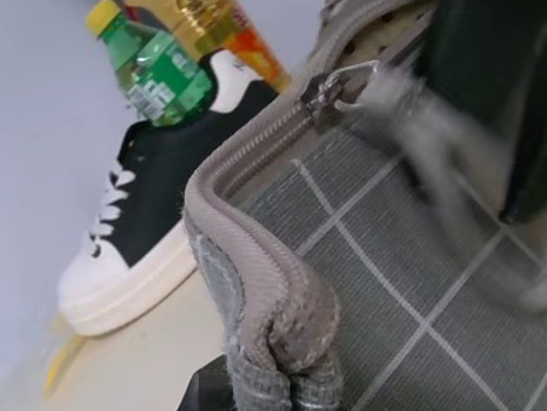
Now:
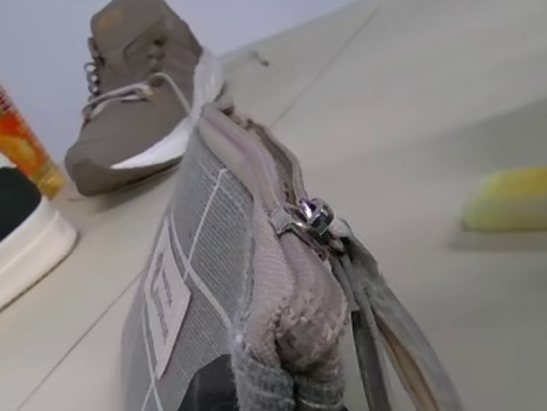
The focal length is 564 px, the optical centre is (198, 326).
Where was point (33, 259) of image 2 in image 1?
hidden
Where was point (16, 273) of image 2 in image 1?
hidden
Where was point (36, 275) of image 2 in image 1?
hidden
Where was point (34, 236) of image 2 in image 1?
hidden
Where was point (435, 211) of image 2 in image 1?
out of view
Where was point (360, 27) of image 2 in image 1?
out of view
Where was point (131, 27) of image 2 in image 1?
out of view
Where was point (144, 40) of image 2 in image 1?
out of view
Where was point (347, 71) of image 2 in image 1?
out of view
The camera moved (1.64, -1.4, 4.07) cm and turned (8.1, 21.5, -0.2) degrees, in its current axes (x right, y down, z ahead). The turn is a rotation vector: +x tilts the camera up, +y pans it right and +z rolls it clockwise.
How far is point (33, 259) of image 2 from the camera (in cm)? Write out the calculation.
Match in image 1: hidden, so can't triangulate
Estimated depth ~ 39.9 cm
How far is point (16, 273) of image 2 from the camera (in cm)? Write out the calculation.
Match in image 1: hidden, so can't triangulate
Estimated depth ~ 39.3 cm
